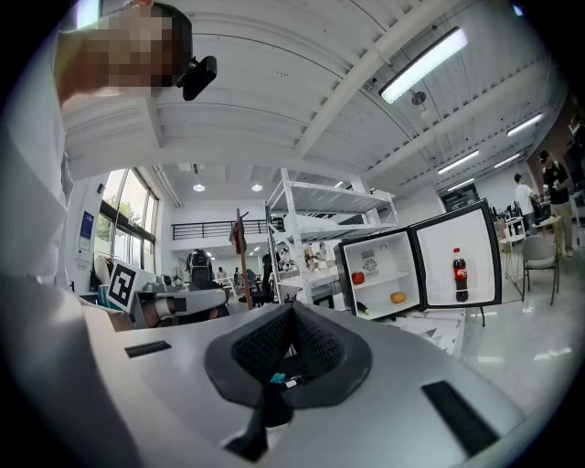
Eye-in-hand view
> What's the camera depth reading for the fridge near x=384, y=273, in m? Just the number.
0.81
> Between the point at x=373, y=216 and the fridge near x=384, y=273, how far is it, in m? Just the number.
1.98
> How far off is the point at x=238, y=173 from the point at x=260, y=217, in m? Just the number.
2.75
> Which is farther out, the point at x=238, y=173 or the point at x=295, y=149?
point at x=238, y=173
